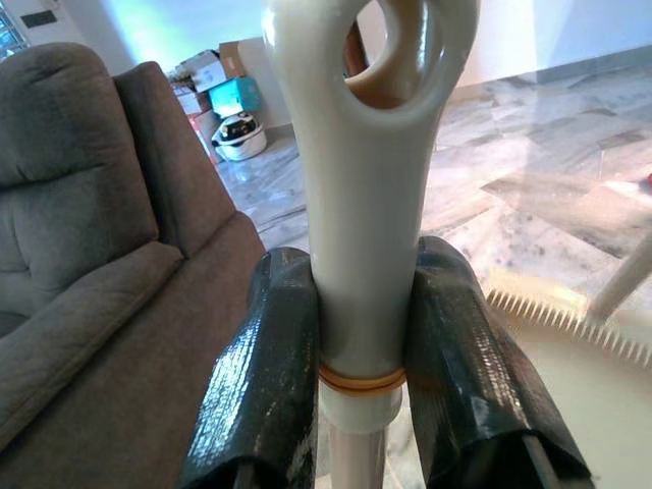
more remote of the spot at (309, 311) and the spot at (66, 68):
the spot at (66, 68)
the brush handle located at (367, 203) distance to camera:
6.7 cm
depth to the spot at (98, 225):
78.5 cm
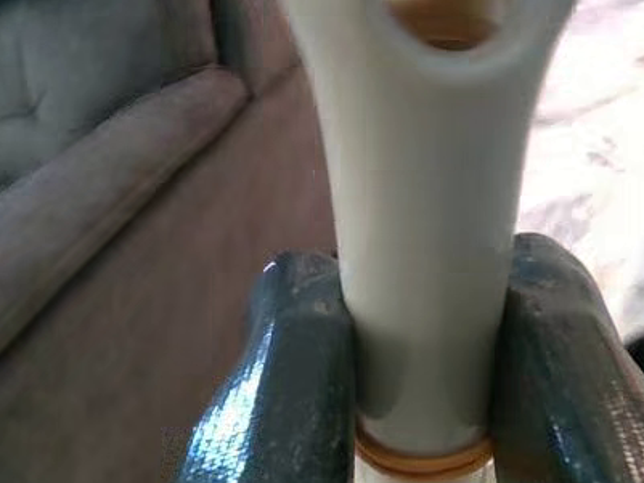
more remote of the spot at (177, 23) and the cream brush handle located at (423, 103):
the spot at (177, 23)
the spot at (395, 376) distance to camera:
8.2 cm
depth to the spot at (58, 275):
82.2 cm
